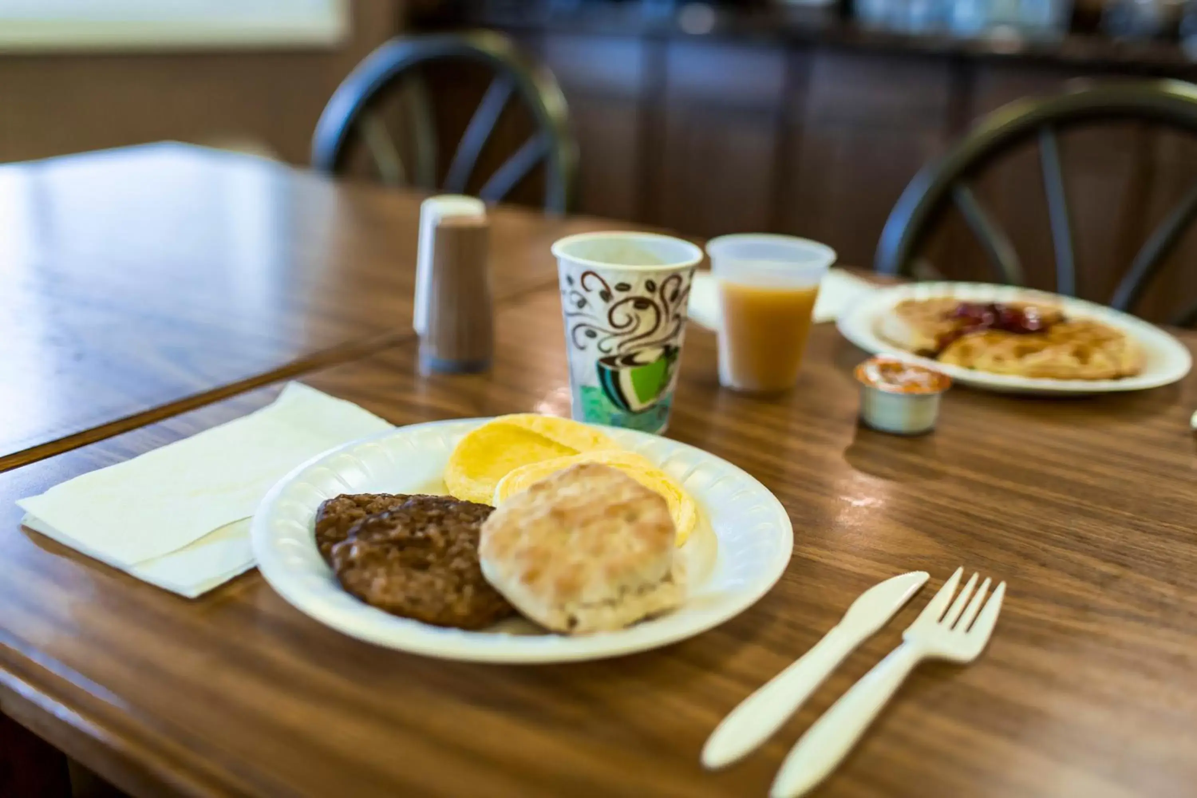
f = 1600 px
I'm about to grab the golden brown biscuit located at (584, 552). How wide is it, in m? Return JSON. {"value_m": 0.076}
